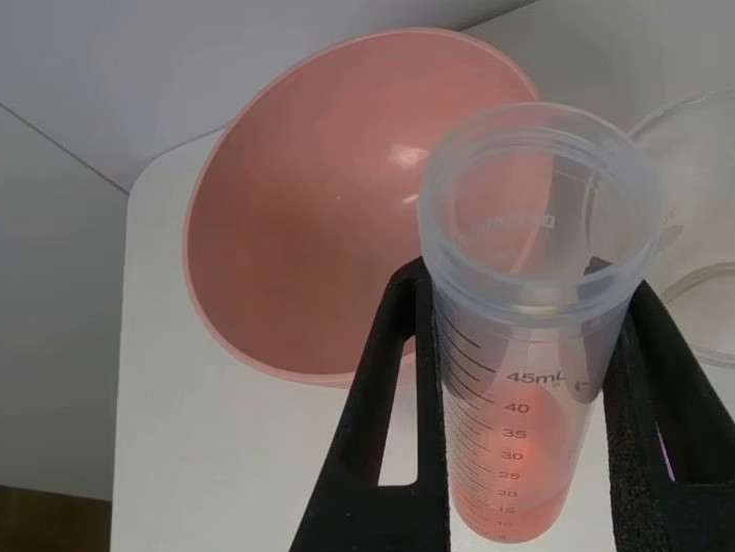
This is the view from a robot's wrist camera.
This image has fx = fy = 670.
Comparing how far the point at x=32, y=549 and the pink bowl at x=303, y=223 are from the camera, the nearer is the pink bowl at x=303, y=223.
A string stretched from the pink bowl at x=303, y=223 to the point at x=513, y=549 would measure 16.9 cm.
The camera is separated from the point at x=675, y=63 by 30.0 cm.
The real-world distance between the point at x=284, y=342 and the point at x=675, y=63 is approximately 21.9 cm.
Of the point at x=149, y=484 and the point at x=436, y=512, the camera is farther from the point at x=149, y=484.
The photo places the point at x=513, y=549 at a depth of 24.7 cm.
The distance of the point at x=149, y=484 from the point at x=195, y=389 is about 4.9 cm.
